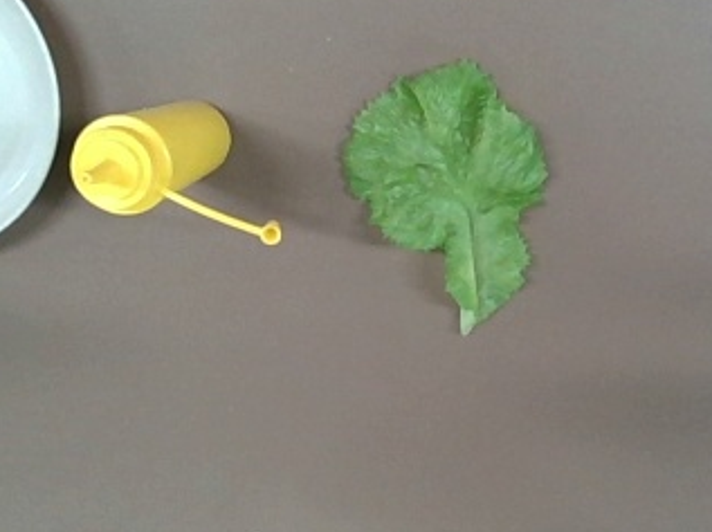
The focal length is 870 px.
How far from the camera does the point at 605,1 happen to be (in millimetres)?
511

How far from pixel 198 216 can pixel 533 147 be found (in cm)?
21.7

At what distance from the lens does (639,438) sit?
0.58 meters

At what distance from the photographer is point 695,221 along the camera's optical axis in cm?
54.1

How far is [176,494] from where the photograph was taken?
62.0 centimetres

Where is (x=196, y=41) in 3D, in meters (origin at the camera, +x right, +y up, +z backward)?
(-0.096, 0.137, -0.538)

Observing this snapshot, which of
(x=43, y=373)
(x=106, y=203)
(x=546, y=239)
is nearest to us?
(x=106, y=203)

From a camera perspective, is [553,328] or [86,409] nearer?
[553,328]

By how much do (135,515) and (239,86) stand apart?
310mm

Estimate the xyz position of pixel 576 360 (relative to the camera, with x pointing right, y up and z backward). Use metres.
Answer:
(0.147, -0.063, -0.572)

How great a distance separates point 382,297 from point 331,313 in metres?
0.04

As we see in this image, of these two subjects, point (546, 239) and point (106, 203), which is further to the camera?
point (546, 239)

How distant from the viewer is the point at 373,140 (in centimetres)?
53.4

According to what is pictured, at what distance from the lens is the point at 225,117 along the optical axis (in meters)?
0.55

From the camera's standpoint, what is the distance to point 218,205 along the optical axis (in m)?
0.56

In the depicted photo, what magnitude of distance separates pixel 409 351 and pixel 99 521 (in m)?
0.26

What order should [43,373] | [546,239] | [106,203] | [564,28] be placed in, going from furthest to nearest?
[43,373] → [546,239] → [564,28] → [106,203]

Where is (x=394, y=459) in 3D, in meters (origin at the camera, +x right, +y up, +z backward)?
(0.027, -0.133, -0.600)

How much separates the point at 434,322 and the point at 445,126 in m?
0.13

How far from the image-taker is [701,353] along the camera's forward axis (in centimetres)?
56.3

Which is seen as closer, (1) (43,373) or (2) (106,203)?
(2) (106,203)

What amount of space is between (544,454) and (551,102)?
9.43 inches

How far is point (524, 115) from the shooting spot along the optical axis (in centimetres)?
53.4
